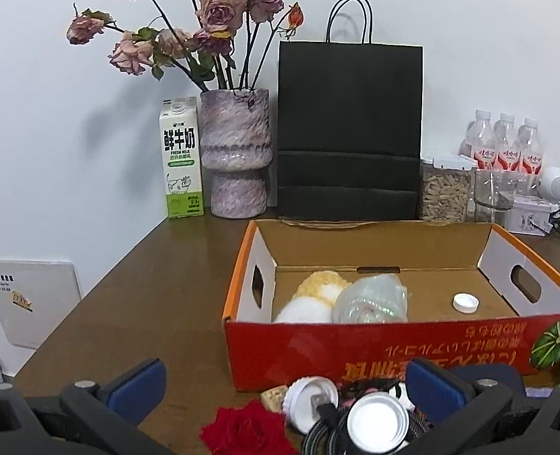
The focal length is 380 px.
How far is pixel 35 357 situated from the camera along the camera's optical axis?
0.315m

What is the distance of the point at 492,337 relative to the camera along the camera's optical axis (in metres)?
0.253

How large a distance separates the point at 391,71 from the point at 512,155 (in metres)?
0.317

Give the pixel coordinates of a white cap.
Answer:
(465, 302)

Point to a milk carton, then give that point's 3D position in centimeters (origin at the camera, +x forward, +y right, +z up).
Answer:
[181,160], at (69.2, -18.5, 12.9)

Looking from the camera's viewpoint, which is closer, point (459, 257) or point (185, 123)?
point (459, 257)

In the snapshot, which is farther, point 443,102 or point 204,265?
point 443,102

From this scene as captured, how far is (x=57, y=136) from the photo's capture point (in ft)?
2.614

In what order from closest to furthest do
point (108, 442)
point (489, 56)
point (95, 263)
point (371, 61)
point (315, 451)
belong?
point (108, 442), point (315, 451), point (371, 61), point (489, 56), point (95, 263)

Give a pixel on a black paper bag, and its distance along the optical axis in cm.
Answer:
(350, 132), 63.3 cm

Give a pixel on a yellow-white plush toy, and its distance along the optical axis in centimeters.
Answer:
[312, 299], 31.8 centimeters

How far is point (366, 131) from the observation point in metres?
0.629

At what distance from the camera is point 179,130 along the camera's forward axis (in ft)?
2.209

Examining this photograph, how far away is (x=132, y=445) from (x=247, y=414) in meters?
0.172

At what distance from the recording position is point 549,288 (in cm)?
31.9

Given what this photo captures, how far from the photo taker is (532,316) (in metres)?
0.246

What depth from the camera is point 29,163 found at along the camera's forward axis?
825mm

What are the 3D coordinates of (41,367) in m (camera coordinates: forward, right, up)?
(0.302, -0.240, -0.133)

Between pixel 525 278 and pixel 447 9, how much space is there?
0.574 meters

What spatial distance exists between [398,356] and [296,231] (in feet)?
0.785

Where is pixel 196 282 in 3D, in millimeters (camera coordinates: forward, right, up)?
(474, -108, -69)
